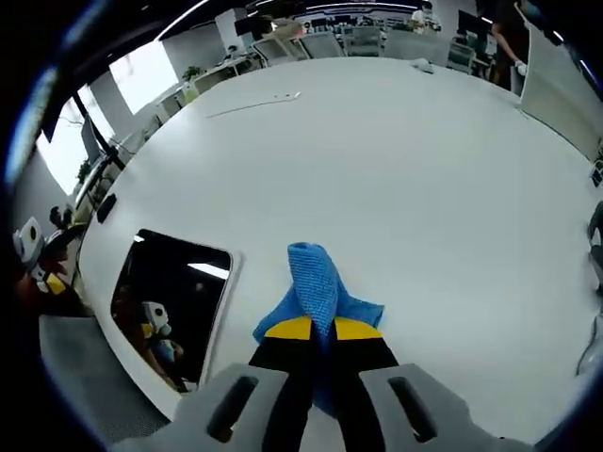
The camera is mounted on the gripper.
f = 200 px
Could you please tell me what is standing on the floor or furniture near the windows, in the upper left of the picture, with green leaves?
It is a potted plant.
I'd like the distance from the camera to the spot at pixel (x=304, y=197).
0.201 metres
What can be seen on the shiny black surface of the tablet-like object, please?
Reflections
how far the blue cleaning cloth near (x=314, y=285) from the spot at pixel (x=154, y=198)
0.346 metres
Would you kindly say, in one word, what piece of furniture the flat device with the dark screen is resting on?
Table
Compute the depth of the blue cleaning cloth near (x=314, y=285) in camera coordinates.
0.102 metres
